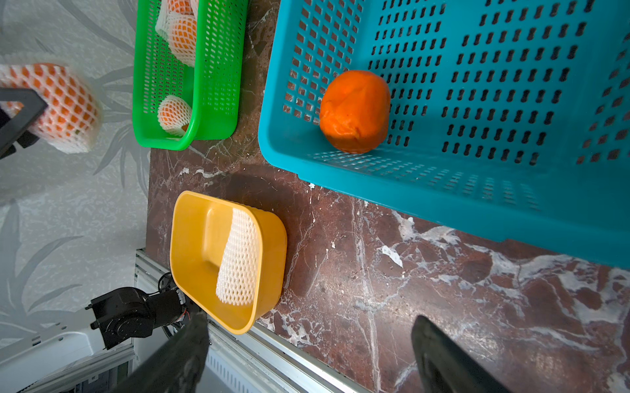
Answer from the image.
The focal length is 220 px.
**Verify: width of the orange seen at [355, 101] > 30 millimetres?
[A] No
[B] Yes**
[B]

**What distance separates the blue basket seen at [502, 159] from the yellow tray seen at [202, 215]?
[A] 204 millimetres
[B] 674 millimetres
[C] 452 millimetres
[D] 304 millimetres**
[C]

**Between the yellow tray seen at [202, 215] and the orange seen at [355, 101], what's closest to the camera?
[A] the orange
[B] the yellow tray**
[A]

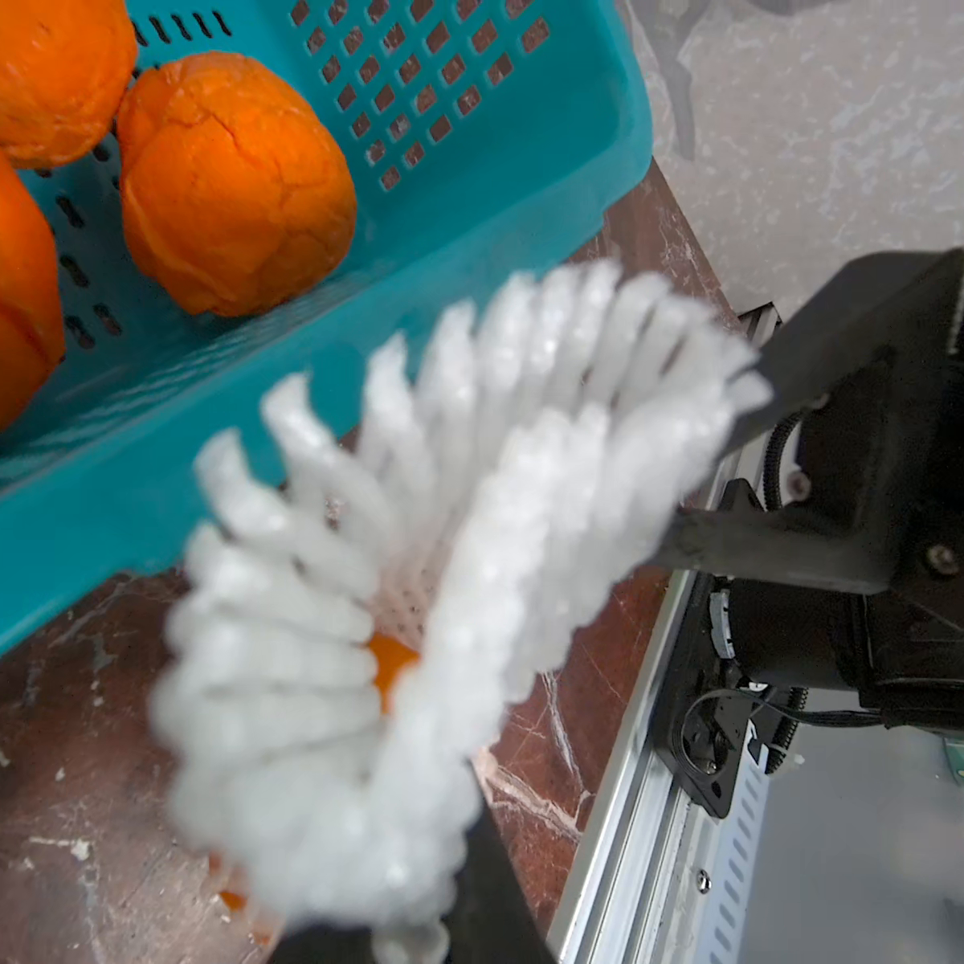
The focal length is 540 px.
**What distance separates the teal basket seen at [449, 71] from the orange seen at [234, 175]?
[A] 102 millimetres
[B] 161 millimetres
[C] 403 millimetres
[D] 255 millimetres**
[A]

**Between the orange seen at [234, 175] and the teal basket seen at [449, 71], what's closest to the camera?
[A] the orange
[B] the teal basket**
[A]

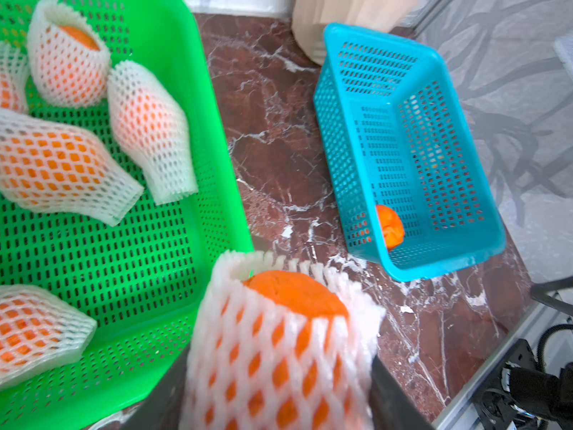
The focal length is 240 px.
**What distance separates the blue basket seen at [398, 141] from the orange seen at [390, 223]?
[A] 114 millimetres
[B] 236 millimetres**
[B]

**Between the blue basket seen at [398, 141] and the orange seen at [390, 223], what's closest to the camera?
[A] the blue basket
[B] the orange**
[B]

